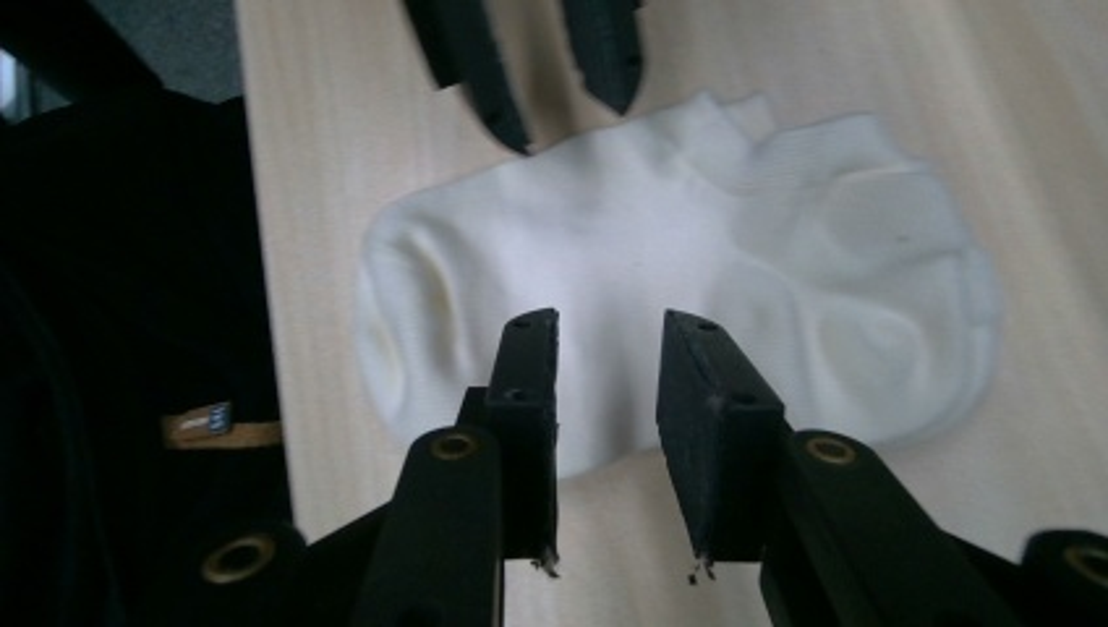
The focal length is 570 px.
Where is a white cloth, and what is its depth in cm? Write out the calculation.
Location: (787, 233)
Endpoints: (360, 312), (979, 250)
Apparent size = sqrt((979 - 360)**2 + (312 - 250)**2) = 622 px
Real size ~ 16.3 cm
Depth = focal length * real size / apparent size = 570 * 16.3 / 622 = 14.9 cm
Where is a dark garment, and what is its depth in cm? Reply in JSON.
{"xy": [137, 320], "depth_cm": 25.4}
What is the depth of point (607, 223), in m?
0.156
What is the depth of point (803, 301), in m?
0.145
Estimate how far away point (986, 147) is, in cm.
14.5
